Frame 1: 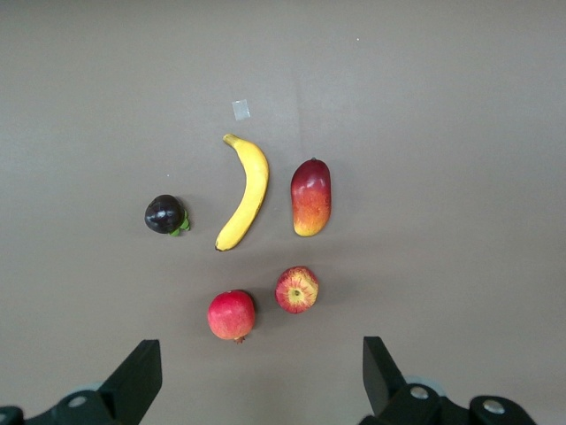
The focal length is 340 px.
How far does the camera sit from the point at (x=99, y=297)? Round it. about 60 cm
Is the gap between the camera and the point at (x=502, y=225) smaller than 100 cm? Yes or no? yes
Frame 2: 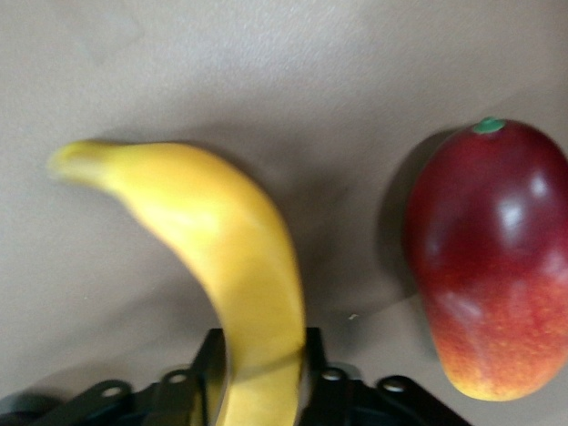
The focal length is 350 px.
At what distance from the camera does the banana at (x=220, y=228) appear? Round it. about 12 cm
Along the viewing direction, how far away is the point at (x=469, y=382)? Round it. about 14 cm
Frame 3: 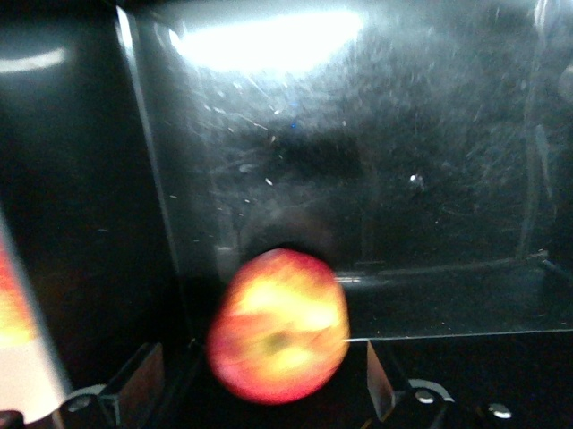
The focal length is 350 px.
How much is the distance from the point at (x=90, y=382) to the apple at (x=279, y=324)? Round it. about 9 cm
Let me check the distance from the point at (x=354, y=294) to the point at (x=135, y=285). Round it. about 13 cm
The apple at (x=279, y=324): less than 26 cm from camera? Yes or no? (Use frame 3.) yes
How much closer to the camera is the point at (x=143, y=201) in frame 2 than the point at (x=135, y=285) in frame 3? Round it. 6 cm
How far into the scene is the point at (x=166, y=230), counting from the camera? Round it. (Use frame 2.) about 12 cm
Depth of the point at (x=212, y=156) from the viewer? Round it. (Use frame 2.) about 13 cm
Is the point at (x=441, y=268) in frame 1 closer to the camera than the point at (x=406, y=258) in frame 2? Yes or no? no
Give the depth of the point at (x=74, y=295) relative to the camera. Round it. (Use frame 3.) about 14 cm
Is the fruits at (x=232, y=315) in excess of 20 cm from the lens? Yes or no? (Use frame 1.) yes
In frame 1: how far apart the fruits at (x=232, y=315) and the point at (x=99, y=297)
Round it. about 26 cm
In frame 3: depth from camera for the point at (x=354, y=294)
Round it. about 22 cm
